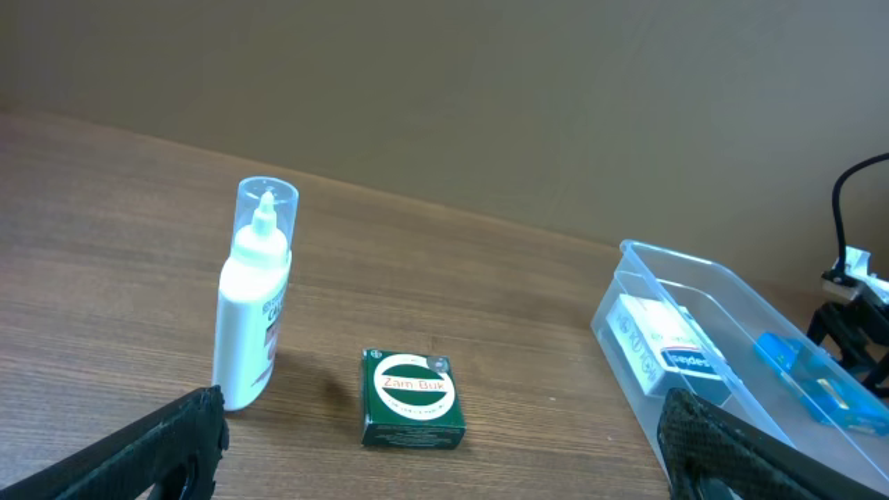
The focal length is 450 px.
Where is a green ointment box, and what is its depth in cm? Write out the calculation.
Position in the image: (409, 388)
Endpoints: (363, 398), (457, 398)
Apparent size = 457 - 363 = 94 px
Real size ≈ 6.2 cm
Depth = focal length · real size / apparent size = 450 · 6.2 / 94 = 29.7 cm
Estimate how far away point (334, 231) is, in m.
0.494
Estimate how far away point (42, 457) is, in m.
0.221
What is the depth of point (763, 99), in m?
0.589
